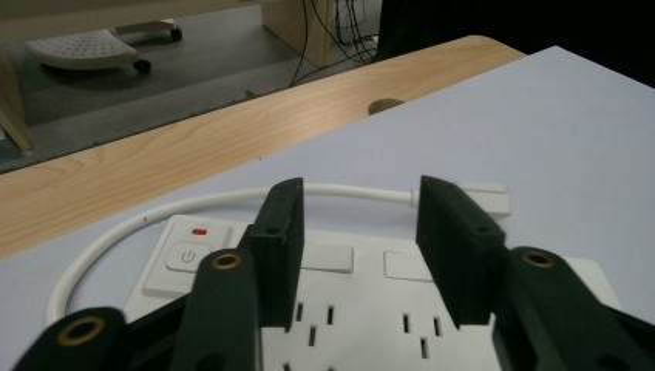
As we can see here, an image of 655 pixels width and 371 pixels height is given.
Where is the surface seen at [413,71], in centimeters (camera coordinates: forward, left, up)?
(37.6, -9.6, 12.8)

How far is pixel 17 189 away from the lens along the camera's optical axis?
0.743 feet

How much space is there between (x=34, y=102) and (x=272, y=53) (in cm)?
101.1

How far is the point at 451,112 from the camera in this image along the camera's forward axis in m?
0.29

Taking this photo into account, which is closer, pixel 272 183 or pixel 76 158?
pixel 272 183

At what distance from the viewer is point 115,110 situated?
1.30m

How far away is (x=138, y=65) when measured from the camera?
146.6cm

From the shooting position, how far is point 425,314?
140mm

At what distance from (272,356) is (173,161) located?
0.18 m

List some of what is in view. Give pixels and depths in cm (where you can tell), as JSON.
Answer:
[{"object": "white plug", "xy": [482, 198]}, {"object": "white cable", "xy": [139, 224]}, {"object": "power button", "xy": [187, 257], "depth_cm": 14.7}]

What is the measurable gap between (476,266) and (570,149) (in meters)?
0.26

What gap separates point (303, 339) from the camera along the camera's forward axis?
0.426 feet

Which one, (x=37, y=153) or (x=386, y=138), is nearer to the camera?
(x=386, y=138)

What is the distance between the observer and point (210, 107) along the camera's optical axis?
135.2 centimetres

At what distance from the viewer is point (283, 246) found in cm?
7.4

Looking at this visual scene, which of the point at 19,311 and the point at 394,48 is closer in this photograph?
the point at 19,311

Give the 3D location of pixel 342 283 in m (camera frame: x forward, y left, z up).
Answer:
(0.146, -0.006, -0.043)

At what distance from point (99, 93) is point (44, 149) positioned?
34.7 cm
